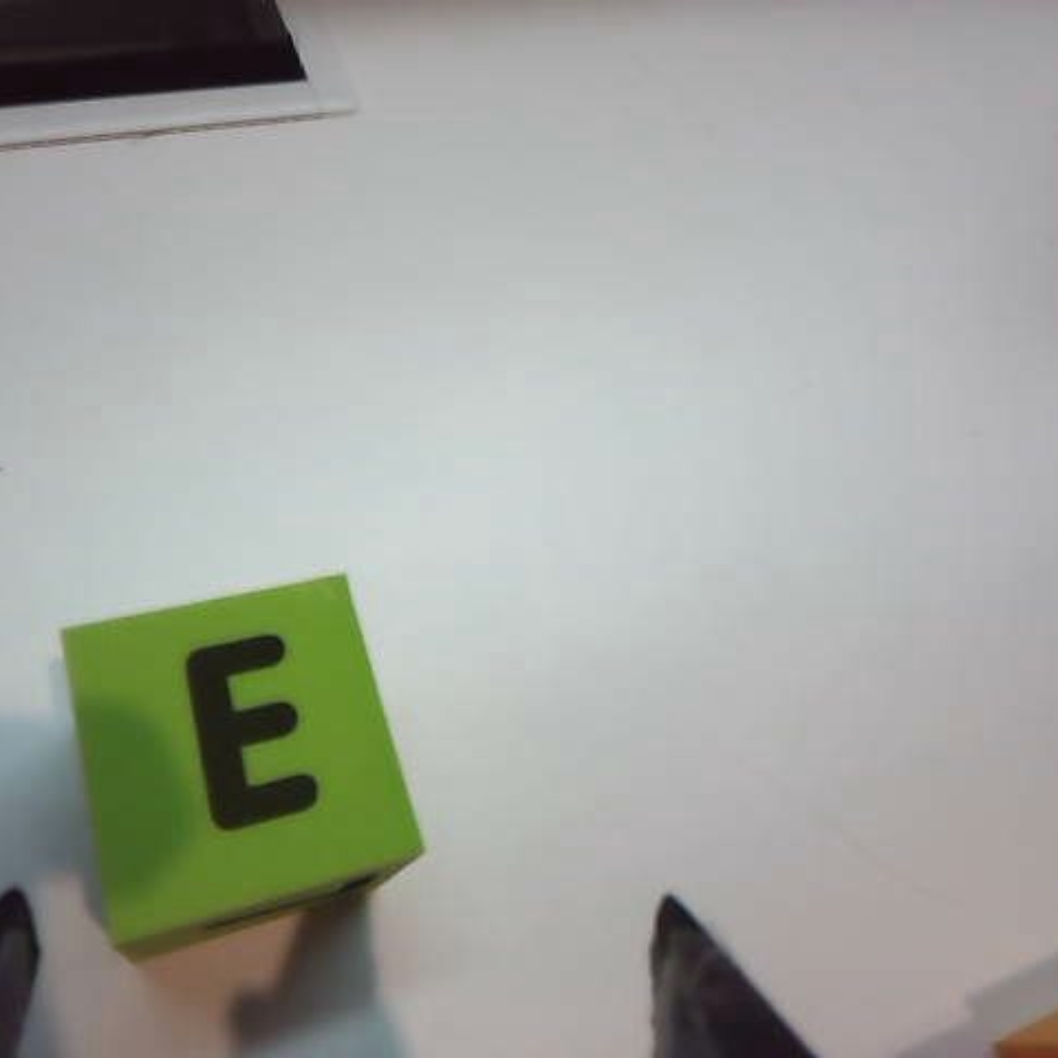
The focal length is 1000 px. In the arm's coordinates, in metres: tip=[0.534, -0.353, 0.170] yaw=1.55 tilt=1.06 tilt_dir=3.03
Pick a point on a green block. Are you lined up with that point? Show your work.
Green block: at (245, 781)
Where the gripper would land if it went straight down: (285, 1037)
Offset right in the picture ≈ -0.013 m
Offset up in the picture ≈ 0.032 m
Picture right, in the arm's axes = (cos(yaw), sin(yaw)) = (cos(1.55), sin(1.55)) = (0.021, 1.000)
Picture up, in the arm's axes = (-sin(yaw), cos(yaw)) = (-1.000, 0.021)
Move = offset right × picture right + offset up × picture up = -0.013 × (0.021, 1.000) + 0.032 × (-1.000, 0.021) = (-0.032, -0.012) m
Target = tip + move = (0.534, -0.353) + (-0.032, -0.012) = (0.502, -0.365) m
Length of the move = √((-0.032)² + (-0.012)²) = 0.034 m
Lined up (within 0.02 m)? 0.034 ≥ 0.02, so no
